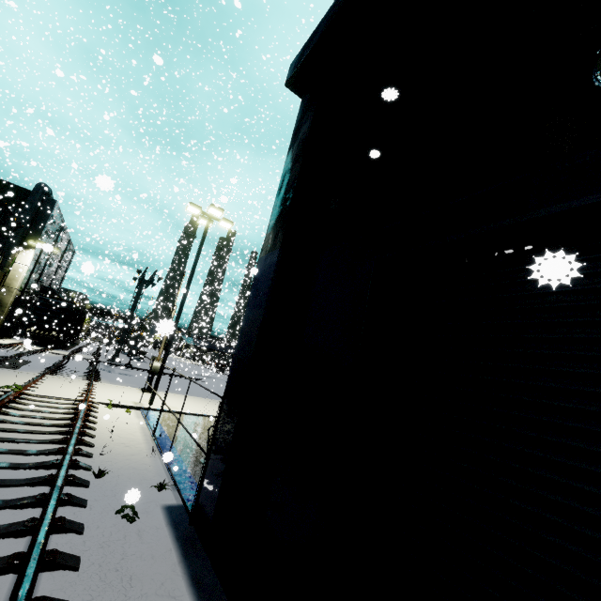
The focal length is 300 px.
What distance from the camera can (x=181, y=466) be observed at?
7602 millimetres

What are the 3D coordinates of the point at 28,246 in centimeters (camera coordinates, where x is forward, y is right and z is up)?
(3038, -2748, 546)

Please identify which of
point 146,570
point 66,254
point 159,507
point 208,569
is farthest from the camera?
point 66,254

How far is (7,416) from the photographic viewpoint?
27.0 feet

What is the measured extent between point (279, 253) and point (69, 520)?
5143 millimetres

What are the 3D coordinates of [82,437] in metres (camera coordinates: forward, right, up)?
(7.86, -5.71, -3.58)

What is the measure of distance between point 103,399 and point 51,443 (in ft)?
20.7

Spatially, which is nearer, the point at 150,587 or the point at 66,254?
the point at 150,587

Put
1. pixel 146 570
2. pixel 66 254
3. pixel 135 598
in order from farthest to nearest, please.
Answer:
pixel 66 254
pixel 146 570
pixel 135 598

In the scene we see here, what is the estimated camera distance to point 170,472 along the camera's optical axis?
693cm

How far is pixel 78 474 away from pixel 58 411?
523 cm

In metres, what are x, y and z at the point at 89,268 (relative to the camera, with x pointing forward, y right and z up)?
(2.98, -2.09, 0.32)

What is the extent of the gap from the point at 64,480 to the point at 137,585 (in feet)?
8.86

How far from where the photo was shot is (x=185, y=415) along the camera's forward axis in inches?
537

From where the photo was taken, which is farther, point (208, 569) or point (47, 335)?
point (47, 335)

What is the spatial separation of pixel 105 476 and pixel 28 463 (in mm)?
1368

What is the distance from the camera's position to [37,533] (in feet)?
12.3

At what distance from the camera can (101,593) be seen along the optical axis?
3326 millimetres

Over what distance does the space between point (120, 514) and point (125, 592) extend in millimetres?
1649

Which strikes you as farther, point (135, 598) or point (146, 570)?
point (146, 570)

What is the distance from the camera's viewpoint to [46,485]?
5133 millimetres

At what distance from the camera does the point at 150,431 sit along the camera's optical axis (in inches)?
394

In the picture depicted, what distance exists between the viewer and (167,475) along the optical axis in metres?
6.94
